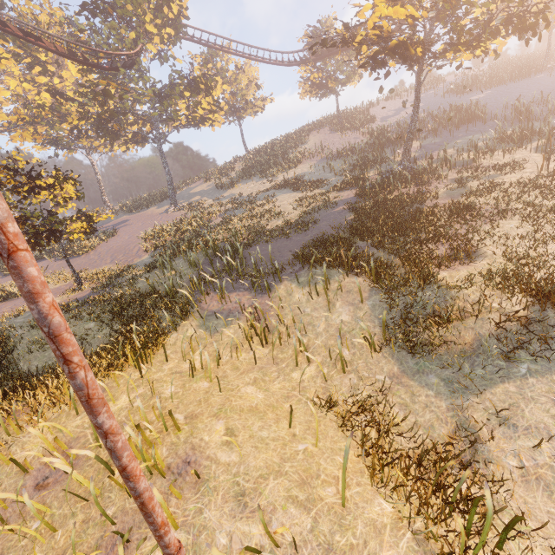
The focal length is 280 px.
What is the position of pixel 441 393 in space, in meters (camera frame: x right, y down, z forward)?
(3.68, 2.59, 6.21)

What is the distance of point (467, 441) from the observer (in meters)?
5.34

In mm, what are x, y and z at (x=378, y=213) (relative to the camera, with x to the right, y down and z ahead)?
(5447, -3436, 14961)

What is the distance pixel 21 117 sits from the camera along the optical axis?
30406 mm

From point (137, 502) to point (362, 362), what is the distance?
245 inches

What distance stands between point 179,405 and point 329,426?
366 centimetres

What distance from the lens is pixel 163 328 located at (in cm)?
1053

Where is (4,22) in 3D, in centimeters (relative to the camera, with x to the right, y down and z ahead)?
(-2042, -1913, 2078)

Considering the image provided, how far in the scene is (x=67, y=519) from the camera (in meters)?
4.91

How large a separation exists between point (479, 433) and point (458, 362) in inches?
60.1

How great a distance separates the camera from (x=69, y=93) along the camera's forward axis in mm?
32250

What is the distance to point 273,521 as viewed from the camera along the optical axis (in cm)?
429

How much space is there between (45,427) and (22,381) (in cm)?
384

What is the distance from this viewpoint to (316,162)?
30469 mm

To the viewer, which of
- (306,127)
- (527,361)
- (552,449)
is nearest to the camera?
(552,449)

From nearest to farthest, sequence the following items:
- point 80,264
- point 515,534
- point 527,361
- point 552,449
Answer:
point 515,534
point 552,449
point 527,361
point 80,264

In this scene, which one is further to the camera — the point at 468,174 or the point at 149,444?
the point at 468,174

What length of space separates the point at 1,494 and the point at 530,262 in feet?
46.0

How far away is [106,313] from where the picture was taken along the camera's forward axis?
1170cm

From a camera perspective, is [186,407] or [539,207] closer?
[186,407]

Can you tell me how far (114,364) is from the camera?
8.75 metres

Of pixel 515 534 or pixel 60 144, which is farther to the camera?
pixel 60 144

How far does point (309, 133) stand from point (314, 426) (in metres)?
43.8
